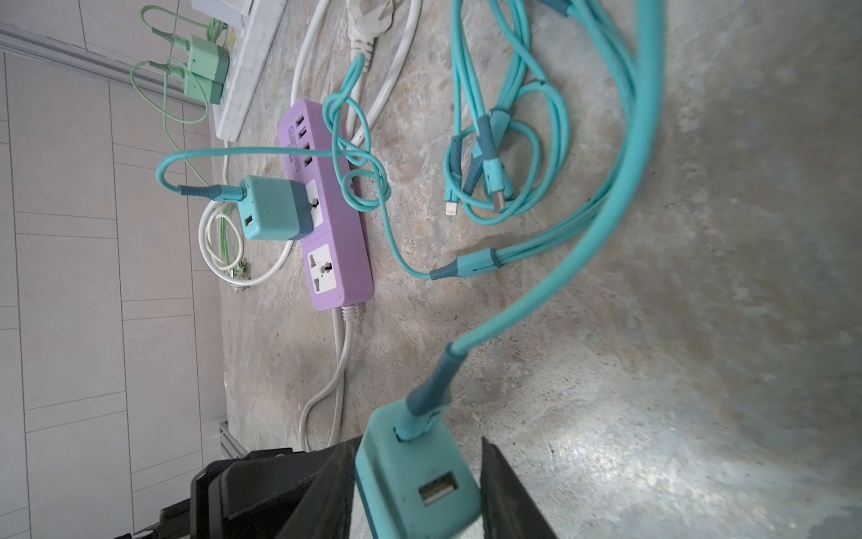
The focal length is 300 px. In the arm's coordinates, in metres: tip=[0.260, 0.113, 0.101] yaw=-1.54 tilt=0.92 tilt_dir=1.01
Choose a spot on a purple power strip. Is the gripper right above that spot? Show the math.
Purple power strip: at (336, 241)
Where the gripper would land: (411, 463)
Error right in the image ≈ -0.146 m
Error up in the image ≈ 0.086 m
Image right, in the arm's axes = (cos(yaw), sin(yaw)) = (cos(-1.54), sin(-1.54)) = (0.031, -1.000)
Image up, in the arm's axes = (-sin(yaw), cos(yaw)) = (1.000, 0.031)
Move = error right × image right + error up × image up = -0.146 × (0.031, -1.000) + 0.086 × (1.000, 0.031) = (0.081, 0.149) m
Goal = tip + move = (0.260, 0.113) + (0.081, 0.149) = (0.341, 0.262) m
Distance to move = √(0.081² + 0.149²) = 0.170 m
Lined up (within 0.02 m)? 0.170 ≥ 0.02, so no
